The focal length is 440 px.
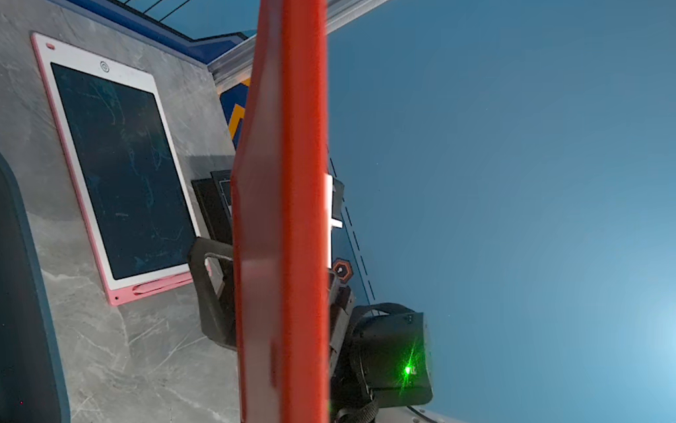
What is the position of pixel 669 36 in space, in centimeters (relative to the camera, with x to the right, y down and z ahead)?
(45.5, -22.2, 68.4)

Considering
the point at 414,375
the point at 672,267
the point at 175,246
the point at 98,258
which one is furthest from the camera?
the point at 672,267

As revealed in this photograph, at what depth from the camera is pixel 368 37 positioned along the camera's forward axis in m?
0.806

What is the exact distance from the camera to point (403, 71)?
78.9 centimetres

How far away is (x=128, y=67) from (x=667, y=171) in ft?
2.504

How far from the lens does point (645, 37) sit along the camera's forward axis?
692 mm

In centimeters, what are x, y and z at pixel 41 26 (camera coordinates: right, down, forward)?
(-32.6, -18.8, 47.1)

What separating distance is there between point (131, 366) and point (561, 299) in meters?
0.634

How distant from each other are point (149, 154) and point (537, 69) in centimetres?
58.9

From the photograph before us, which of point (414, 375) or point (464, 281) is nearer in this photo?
point (414, 375)

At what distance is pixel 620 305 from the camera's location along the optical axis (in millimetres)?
703

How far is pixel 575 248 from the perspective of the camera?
2.359ft

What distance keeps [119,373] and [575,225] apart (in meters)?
0.667

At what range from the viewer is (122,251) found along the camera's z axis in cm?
47.1

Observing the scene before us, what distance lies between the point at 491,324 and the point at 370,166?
325 mm

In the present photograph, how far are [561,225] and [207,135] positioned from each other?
578 mm

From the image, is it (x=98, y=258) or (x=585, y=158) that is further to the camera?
(x=585, y=158)

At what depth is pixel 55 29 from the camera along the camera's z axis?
491mm

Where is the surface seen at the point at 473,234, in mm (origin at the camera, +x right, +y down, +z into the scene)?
(219, 39, 763)

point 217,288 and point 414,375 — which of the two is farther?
point 414,375

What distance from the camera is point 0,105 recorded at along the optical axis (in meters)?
0.395

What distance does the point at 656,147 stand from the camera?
2.260 ft

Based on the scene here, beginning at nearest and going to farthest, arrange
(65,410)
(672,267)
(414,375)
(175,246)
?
(65,410) → (414,375) → (175,246) → (672,267)
